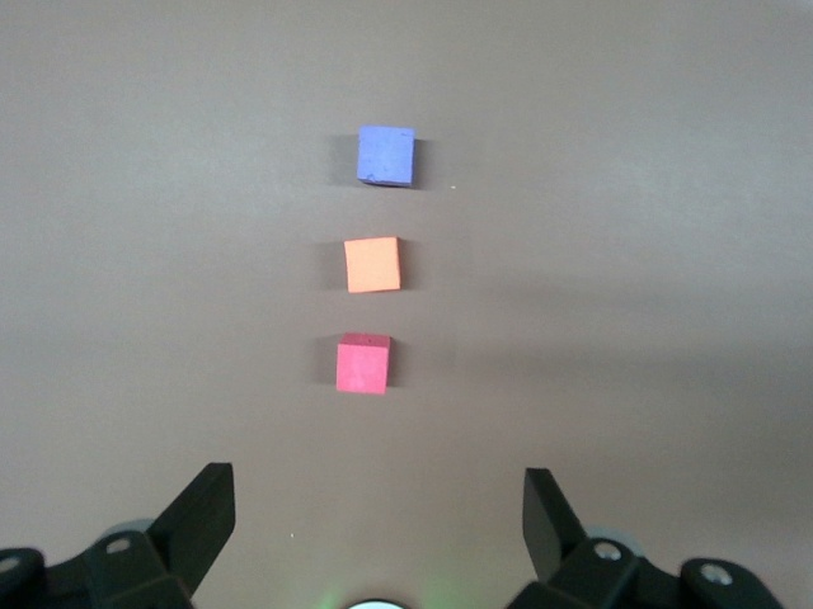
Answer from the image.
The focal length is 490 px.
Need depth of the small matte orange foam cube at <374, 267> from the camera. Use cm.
Depth: 56.0 cm.
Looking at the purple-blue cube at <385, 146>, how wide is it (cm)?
Somewhere near 6.0 cm.
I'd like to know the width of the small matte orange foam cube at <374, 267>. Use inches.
2.3 in or so.
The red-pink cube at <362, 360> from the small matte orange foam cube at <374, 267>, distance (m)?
~0.117 m
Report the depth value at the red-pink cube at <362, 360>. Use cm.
Roughly 59.6 cm from the viewpoint.
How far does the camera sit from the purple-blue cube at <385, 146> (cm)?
It's about 55.3 cm away.
